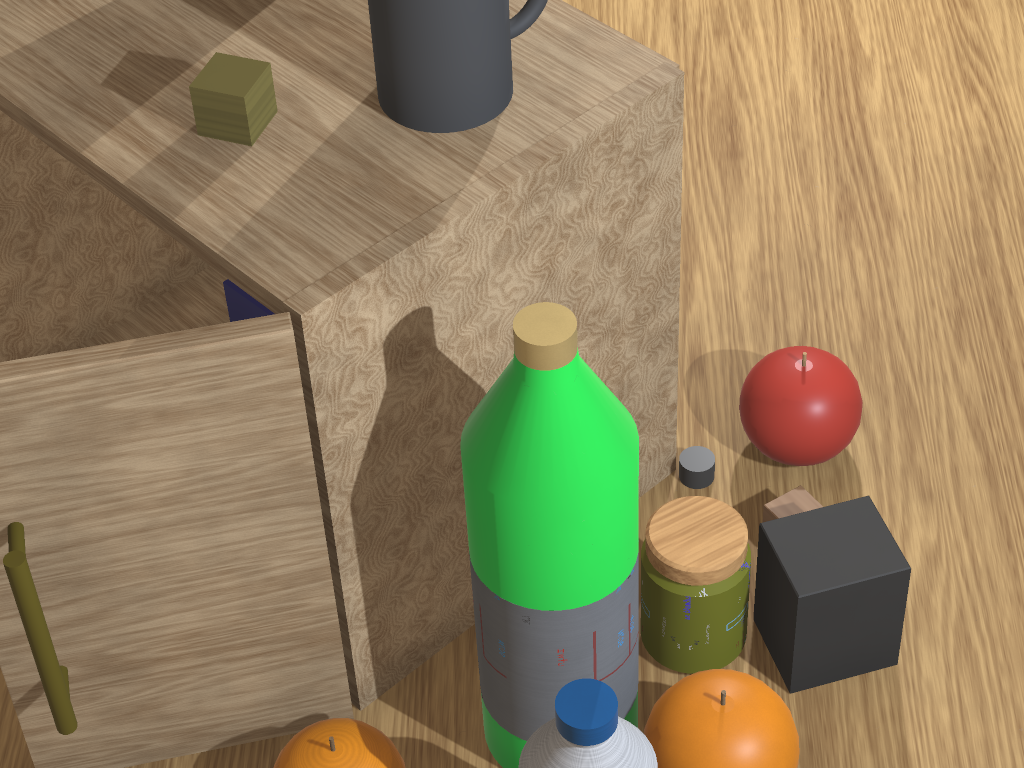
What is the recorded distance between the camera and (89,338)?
55.70 inches

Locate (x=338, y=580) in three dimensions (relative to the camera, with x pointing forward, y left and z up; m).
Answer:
(1.119, 0.093, -0.106)

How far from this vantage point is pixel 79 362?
96.5 centimetres

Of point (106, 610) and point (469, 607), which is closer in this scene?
point (106, 610)

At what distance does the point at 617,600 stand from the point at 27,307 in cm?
50.2

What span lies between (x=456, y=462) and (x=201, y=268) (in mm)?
391

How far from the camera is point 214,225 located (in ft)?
3.39

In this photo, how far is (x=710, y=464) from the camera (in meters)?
1.30

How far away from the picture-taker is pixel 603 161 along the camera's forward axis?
3.594 ft

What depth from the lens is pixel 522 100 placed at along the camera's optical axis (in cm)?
109.6

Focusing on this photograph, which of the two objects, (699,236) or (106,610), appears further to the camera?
(699,236)

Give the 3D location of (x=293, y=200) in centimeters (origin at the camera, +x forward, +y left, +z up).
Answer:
(104.4, 11.0, 9.2)

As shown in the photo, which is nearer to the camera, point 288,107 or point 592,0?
point 288,107

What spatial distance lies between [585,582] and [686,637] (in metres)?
0.16

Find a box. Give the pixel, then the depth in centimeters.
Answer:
[830,593], 113.9 centimeters

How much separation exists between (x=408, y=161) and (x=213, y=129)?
10.5 cm

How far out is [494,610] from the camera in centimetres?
106.6

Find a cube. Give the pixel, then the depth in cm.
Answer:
[233, 99], 105.9 cm

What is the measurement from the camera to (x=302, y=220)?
1033 mm
